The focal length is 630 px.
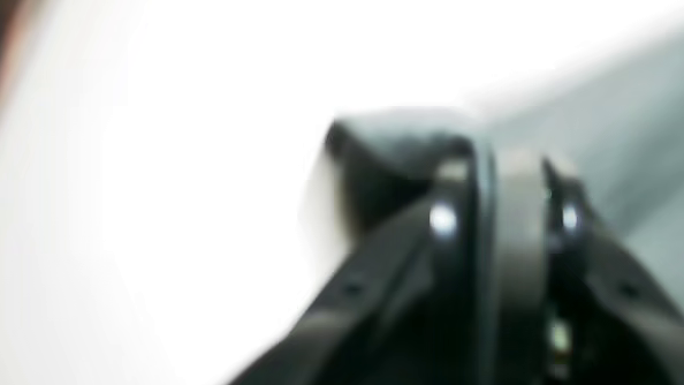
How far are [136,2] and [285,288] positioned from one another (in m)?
0.24

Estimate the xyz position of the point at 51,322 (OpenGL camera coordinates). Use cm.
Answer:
(-11.7, -5.5, -29.3)

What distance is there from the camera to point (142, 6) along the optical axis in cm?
39.6

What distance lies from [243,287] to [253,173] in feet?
0.17

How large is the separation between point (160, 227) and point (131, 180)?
0.04 meters

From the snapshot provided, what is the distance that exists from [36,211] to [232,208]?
0.12m

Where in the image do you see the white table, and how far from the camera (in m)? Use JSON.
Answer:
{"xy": [207, 98], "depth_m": 0.314}

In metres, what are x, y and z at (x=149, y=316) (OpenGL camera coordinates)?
(-0.071, -0.048, -0.262)

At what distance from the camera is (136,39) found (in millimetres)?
379

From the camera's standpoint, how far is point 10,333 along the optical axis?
0.30m

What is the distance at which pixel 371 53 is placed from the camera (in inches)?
10.71

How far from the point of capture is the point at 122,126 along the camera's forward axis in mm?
340

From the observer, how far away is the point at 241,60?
316 mm

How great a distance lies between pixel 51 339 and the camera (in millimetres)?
287

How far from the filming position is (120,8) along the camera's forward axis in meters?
0.41
